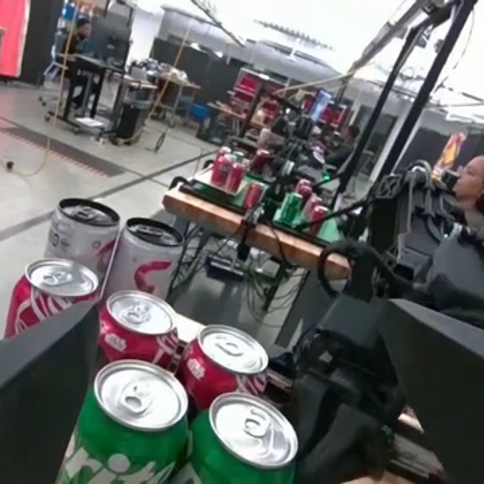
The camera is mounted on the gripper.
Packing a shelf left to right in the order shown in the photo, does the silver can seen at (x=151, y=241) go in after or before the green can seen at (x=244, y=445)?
before

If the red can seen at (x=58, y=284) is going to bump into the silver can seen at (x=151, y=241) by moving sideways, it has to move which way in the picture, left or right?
right

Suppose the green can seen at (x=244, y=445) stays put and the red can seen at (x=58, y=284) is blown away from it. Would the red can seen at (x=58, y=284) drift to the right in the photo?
no

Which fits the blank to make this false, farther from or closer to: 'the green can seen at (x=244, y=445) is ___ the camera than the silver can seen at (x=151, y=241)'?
farther from

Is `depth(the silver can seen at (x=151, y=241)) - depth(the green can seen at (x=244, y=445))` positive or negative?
positive

